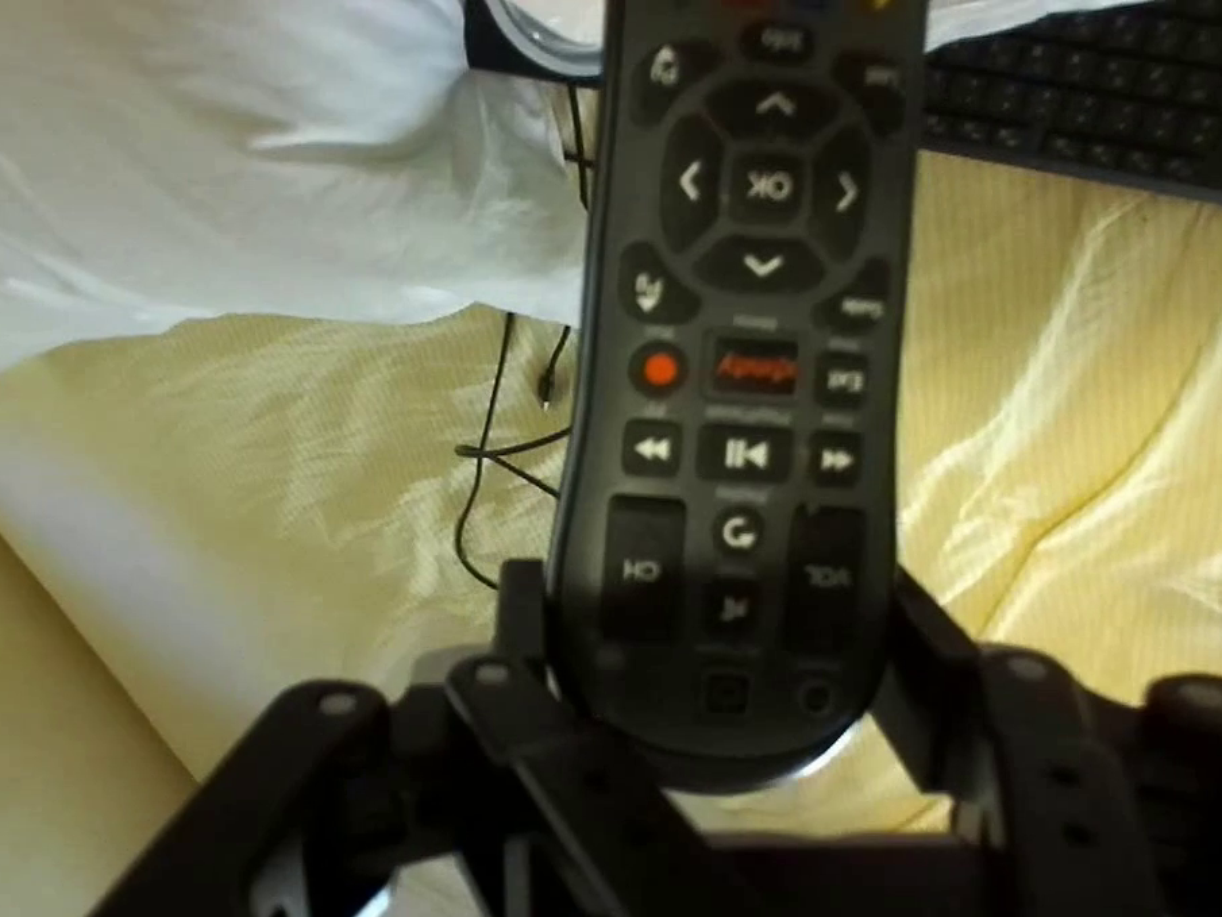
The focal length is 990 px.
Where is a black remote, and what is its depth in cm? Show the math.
Pixel: (748, 405)
Edges: (578, 382), (895, 400)
Size in pixels = √((895 − 578)² + (400 − 382)²) = 318 px
Actual size ≈ 4.4 cm
Depth = focal length × actual size ÷ size in pixels = 990 × 4.4 ÷ 318 = 13.7 cm
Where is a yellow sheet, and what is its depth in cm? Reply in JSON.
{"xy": [1111, 405], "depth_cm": 61.1}
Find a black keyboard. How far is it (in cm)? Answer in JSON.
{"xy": [1165, 107], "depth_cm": 49.2}
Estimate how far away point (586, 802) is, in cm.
9.2
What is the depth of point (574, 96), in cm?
59.7
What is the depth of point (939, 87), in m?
0.513
